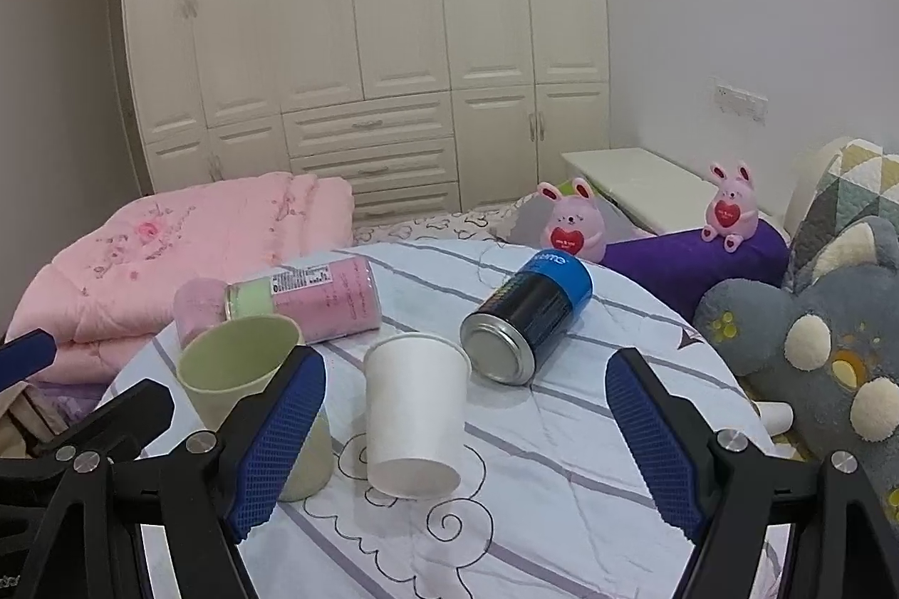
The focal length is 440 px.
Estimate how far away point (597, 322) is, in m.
0.373
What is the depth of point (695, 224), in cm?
108.8
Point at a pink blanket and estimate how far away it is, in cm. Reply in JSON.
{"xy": [105, 293], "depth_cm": 74.4}
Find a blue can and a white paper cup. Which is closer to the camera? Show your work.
Blue can: at (508, 337), depth ≈ 29.6 cm
White paper cup: at (417, 376), depth ≈ 25.1 cm
Comparison: 25.1 < 29.6
Answer: white paper cup
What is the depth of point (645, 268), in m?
0.741
